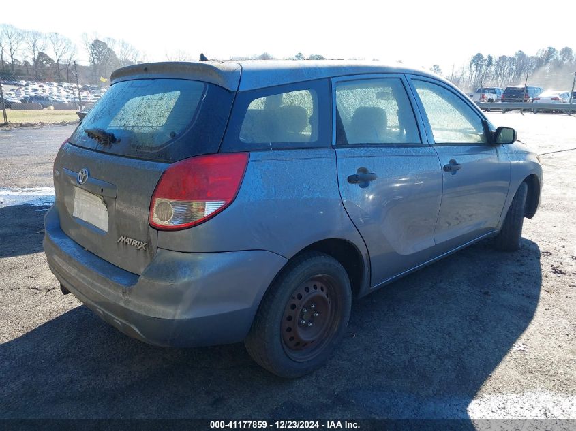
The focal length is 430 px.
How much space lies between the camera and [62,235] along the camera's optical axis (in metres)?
2.74

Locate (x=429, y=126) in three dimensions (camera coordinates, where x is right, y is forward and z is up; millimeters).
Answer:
(1052, 3223, 665)

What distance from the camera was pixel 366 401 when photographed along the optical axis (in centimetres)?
236

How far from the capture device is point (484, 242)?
4895 millimetres

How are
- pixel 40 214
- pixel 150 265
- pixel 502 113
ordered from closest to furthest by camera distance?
pixel 150 265
pixel 40 214
pixel 502 113

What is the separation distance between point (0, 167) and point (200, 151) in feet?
28.6

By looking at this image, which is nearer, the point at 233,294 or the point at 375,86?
the point at 233,294

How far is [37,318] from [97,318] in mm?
432

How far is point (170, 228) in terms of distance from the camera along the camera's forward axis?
6.63 feet

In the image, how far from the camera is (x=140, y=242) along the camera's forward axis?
2127 mm

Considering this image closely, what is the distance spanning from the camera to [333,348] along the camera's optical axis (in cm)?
271

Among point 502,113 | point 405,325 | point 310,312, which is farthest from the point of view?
point 502,113

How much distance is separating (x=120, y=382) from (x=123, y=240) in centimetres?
87

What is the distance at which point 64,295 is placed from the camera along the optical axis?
3.46 metres

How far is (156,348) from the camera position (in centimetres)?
282

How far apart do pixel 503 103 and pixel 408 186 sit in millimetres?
34315

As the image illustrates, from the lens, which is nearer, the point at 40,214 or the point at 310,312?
the point at 310,312

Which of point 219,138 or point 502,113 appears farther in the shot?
point 502,113

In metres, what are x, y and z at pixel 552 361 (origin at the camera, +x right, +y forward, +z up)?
(1.70, 2.77, -0.94)

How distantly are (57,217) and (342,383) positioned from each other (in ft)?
6.95

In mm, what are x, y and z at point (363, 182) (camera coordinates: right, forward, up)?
(455, 2598, 197)

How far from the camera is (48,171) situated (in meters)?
8.41

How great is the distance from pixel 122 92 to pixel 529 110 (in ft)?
125
